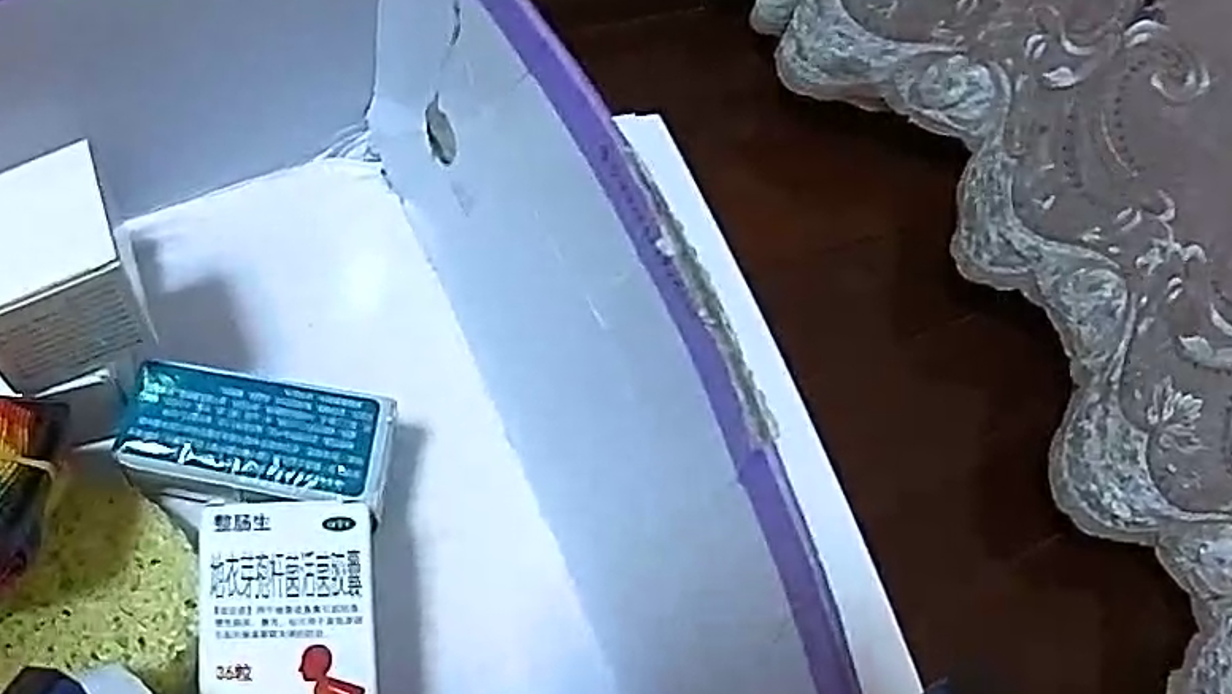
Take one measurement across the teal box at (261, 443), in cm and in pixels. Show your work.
Actual size ≈ 7.1 cm
Opposite edges: (116, 420), (384, 464)
Size in pixels = √((384 − 116)² + (464 − 420)²) = 272 px
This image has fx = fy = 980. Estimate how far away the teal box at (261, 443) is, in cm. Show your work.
Distance = focal length × actual size ÷ size in pixels = 980 × 7.1 ÷ 272 = 25.6 cm
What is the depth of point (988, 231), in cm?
81.4
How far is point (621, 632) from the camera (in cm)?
24.2
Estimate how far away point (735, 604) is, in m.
0.180
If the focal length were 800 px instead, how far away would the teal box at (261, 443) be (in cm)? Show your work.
Distance = focal length × actual size ÷ size in pixels = 800 × 7.1 ÷ 272 = 20.9 cm
